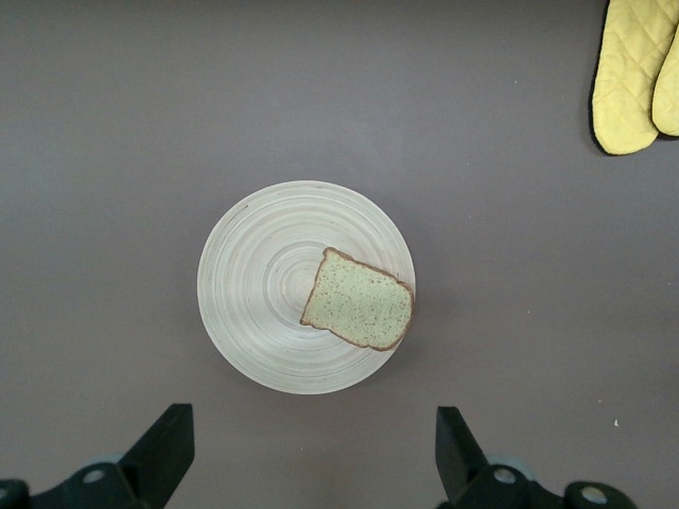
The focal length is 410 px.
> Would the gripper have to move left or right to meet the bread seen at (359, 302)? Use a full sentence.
To bring the tool in line with the bread seen at (359, 302), nudge it right.
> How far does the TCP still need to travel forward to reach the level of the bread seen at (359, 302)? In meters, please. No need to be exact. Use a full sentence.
Depth-wise, along the approach, the bread seen at (359, 302) lies in front of the fingers by 0.39 m.
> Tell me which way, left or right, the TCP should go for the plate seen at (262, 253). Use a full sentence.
The plate seen at (262, 253) is positioned to the gripper's left.
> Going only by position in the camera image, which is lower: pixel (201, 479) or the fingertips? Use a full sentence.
In the camera image, pixel (201, 479) appears lower than the fingertips.
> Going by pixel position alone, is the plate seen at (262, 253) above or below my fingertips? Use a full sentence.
In the photo, the plate seen at (262, 253) is above the fingertips.
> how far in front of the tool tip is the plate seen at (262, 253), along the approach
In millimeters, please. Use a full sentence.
Counting only the direction the gripper points, the plate seen at (262, 253) is ahead of the jaw tips by 417 mm.
